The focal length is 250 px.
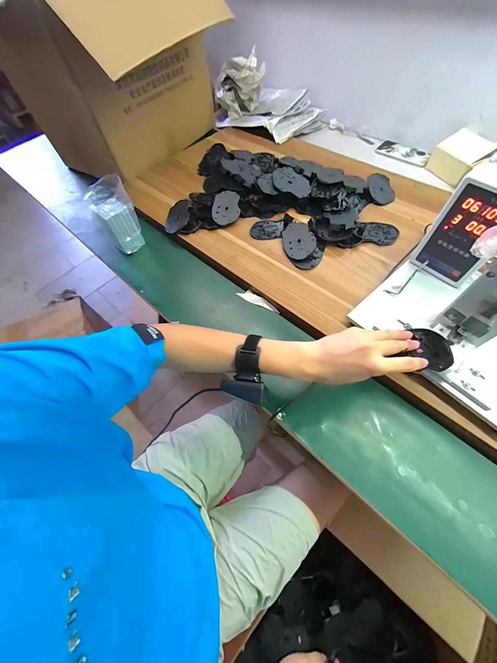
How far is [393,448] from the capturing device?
411 mm

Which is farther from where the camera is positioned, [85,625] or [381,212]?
[381,212]

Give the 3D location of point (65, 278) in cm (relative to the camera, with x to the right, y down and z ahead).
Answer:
(-119.2, -34.6, 161.9)

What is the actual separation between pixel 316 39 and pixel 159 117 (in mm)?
667

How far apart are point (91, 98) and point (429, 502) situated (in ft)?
3.56

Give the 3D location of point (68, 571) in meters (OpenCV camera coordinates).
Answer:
(-0.154, 0.205, 0.213)

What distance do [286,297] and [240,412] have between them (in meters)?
0.29

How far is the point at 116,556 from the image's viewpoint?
0.924ft

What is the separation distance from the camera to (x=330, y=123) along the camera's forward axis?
3.185 feet

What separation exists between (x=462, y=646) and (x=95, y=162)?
5.359 ft

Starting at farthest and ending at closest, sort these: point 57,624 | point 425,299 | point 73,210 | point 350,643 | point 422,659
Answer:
point 73,210 → point 350,643 → point 422,659 → point 425,299 → point 57,624

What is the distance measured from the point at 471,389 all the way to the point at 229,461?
1.602 feet

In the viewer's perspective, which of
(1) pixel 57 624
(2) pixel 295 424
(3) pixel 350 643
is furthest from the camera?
(3) pixel 350 643

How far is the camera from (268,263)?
0.60m

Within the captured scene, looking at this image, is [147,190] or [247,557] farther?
[147,190]

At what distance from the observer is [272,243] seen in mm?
626

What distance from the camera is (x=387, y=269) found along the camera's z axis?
571 millimetres

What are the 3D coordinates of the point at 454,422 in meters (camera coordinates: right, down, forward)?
(0.340, 0.150, 0.411)

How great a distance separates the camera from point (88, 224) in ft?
2.40

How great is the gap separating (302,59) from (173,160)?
0.68 m

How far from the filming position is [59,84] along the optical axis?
59.3 centimetres

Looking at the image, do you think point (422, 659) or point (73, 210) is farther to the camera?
point (73, 210)

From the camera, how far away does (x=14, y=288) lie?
1.59 meters
